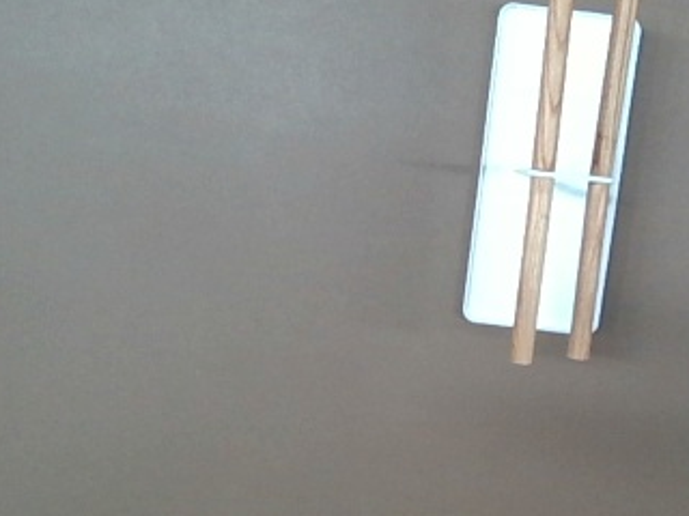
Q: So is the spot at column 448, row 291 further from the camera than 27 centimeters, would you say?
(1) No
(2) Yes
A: 2
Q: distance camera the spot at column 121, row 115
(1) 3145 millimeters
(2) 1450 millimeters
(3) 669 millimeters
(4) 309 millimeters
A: 3
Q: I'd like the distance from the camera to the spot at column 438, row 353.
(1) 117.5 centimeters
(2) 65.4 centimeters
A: 2
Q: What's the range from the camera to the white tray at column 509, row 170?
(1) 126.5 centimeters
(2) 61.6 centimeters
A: 2
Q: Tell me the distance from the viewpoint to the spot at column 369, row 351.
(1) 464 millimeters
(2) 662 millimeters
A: 2
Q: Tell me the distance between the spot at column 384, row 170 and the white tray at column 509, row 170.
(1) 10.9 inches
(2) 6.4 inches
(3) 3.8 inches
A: 3
